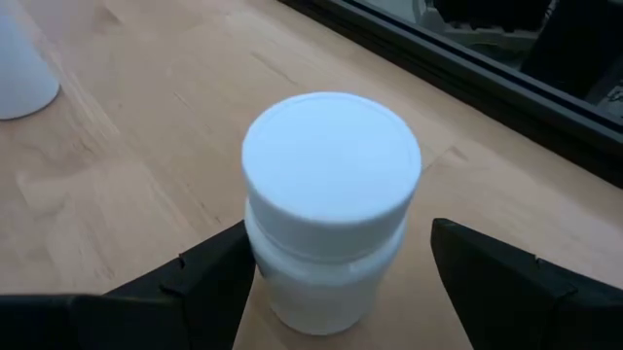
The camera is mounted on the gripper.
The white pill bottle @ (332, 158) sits 53 millimetres from the gripper's fingertips.
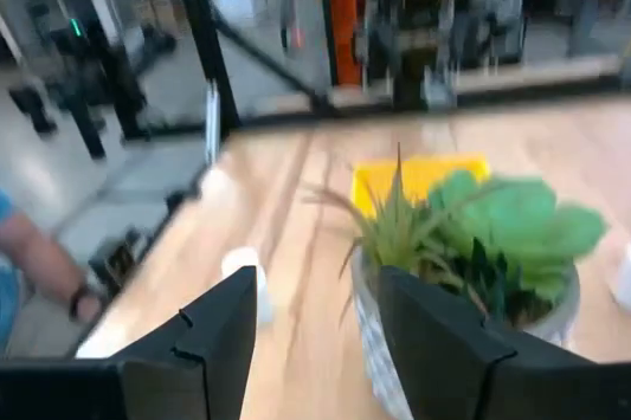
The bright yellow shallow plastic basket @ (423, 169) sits 403 millimetres from the gripper's fingertips.
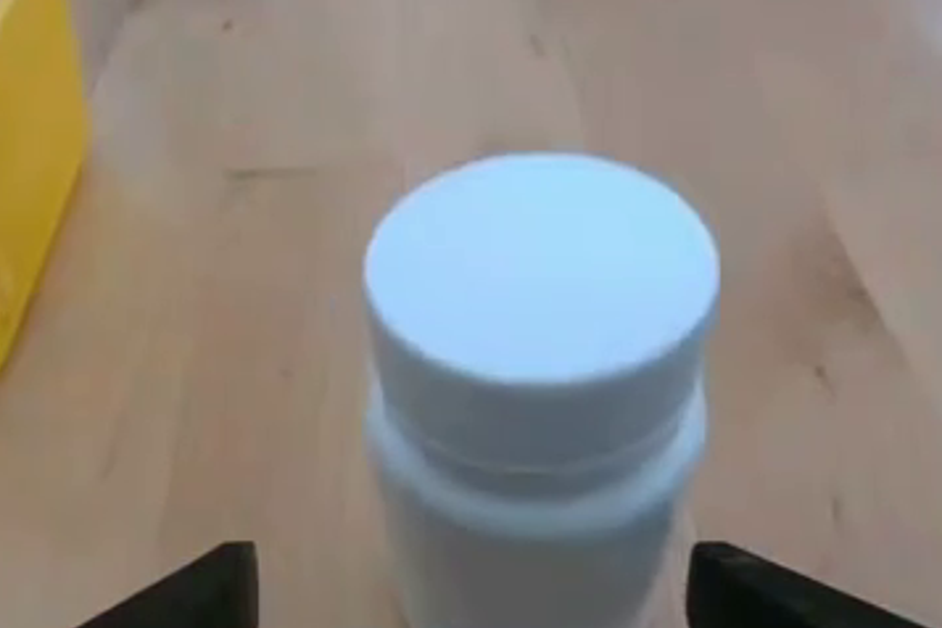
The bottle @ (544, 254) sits 42 millimetres from the gripper's fingertips.
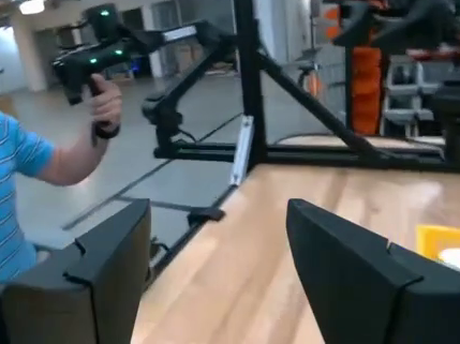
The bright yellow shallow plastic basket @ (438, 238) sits 361 millimetres from the gripper's fingertips.
